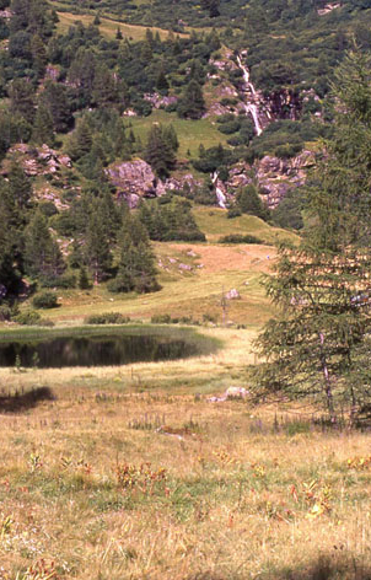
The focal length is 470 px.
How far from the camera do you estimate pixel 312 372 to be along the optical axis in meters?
16.8

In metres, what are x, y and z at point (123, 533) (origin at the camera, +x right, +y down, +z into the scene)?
(-0.67, 2.64, 4.91)

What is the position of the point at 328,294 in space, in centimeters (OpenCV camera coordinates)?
(471, 16, 1552)

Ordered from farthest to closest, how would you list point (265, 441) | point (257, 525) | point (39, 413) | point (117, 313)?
point (117, 313)
point (39, 413)
point (265, 441)
point (257, 525)

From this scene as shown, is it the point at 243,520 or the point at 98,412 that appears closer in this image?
the point at 243,520

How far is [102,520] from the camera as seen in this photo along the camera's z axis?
5526 mm

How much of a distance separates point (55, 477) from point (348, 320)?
9.89 metres

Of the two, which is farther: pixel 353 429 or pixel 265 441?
pixel 353 429

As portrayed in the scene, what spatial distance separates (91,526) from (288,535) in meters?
2.26

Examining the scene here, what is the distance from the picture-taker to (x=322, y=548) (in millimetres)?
4221

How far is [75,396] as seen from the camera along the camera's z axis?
29401 millimetres

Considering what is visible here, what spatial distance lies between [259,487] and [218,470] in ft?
4.14

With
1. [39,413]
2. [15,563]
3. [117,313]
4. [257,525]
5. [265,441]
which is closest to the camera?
[15,563]

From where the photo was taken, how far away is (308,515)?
18.0ft

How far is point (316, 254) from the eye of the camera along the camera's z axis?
50.9ft

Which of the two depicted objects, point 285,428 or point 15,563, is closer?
point 15,563

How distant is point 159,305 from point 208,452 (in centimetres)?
6689

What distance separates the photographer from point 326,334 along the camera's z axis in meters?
15.9

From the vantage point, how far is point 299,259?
17084 mm

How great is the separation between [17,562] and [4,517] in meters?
1.37

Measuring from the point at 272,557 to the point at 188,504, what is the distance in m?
2.39

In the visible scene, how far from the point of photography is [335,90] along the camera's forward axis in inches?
615

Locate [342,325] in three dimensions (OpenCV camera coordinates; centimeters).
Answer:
(476, 108, 1429)
